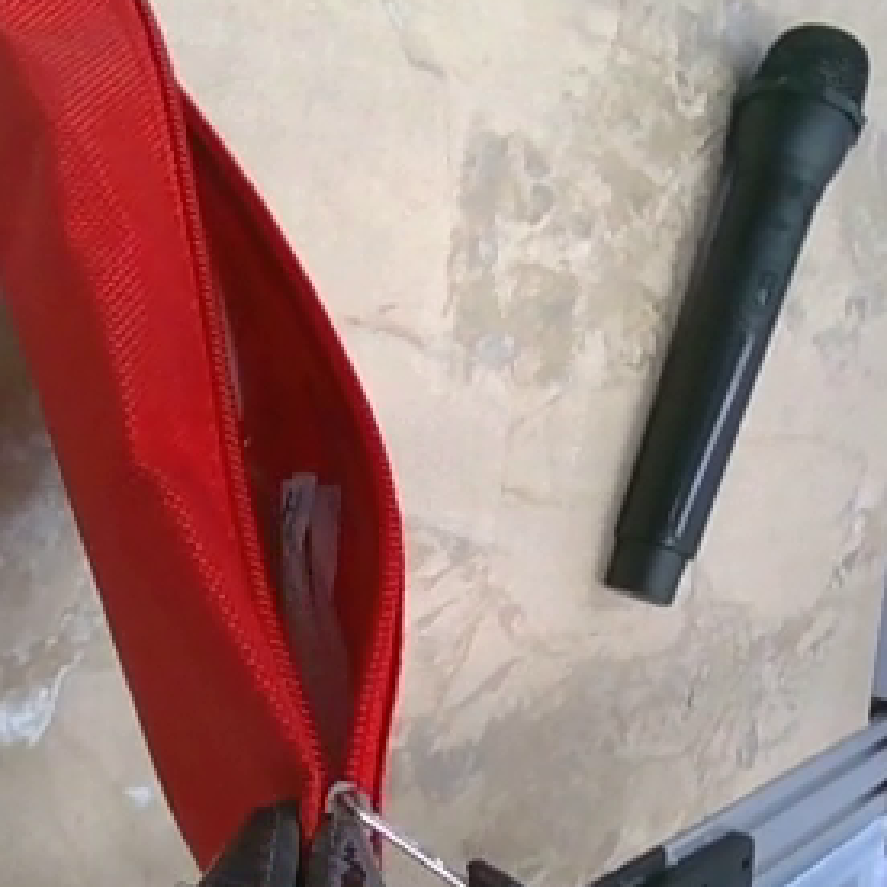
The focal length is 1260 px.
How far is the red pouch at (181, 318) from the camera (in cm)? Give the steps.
True span: about 4.1 cm
Endpoints: (30, 366), (303, 280)
Span in the image = sqrt((303 - 30)^2 + (366 - 280)^2) = 286 px
Distance = focal length * true span / span in the image = 1260 * 4.1 / 286 = 18.1 cm
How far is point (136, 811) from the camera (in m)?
0.349
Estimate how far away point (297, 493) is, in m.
0.171
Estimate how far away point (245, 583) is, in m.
0.154
